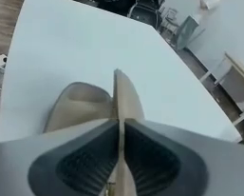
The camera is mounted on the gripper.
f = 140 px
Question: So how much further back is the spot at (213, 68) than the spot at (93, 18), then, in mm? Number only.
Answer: 1841

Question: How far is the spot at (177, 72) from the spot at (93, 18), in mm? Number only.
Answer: 351

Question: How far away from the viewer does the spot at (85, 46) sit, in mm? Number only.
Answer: 323

